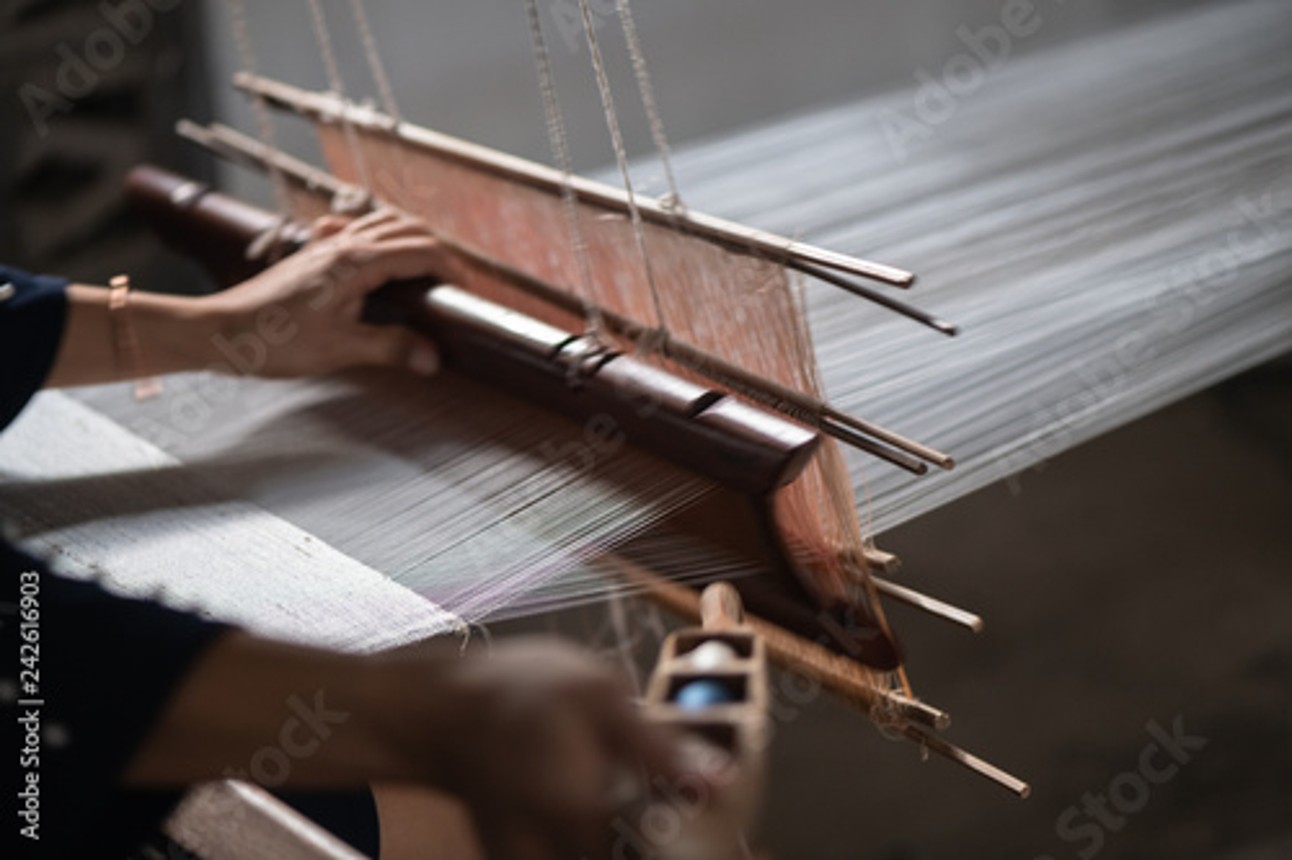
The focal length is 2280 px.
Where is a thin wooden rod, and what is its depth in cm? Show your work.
Location: (618, 321)
Edge pixels: (184, 120), (952, 460)
Size in pixels = √((952 - 184)² + (460 - 120)²) = 840 px
True size ≈ 45.0 cm
Depth = focal length × true size / size in pixels = 2280 × 45.0 / 840 = 122.1 cm
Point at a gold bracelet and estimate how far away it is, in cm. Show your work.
Location: (127, 339)
Edge pixels: (112, 280), (145, 399)
Size in pixels = √((145 - 112)² + (399 - 280)²) = 123 px
True size ≈ 7.4 cm
Depth = focal length × true size / size in pixels = 2280 × 7.4 / 123 = 137.2 cm
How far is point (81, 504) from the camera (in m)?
1.268
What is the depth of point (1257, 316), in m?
1.475
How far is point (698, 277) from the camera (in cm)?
126.8
